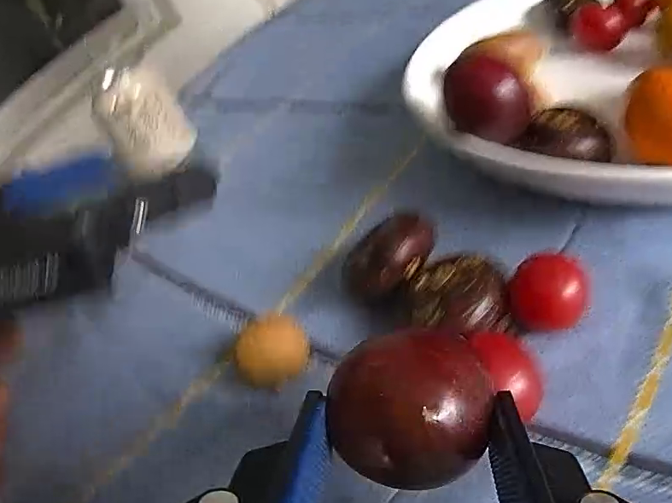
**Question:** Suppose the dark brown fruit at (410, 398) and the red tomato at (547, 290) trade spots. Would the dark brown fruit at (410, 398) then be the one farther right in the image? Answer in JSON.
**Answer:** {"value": "yes"}

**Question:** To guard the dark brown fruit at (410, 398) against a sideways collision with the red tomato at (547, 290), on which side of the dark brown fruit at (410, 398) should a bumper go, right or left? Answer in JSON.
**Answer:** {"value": "right"}

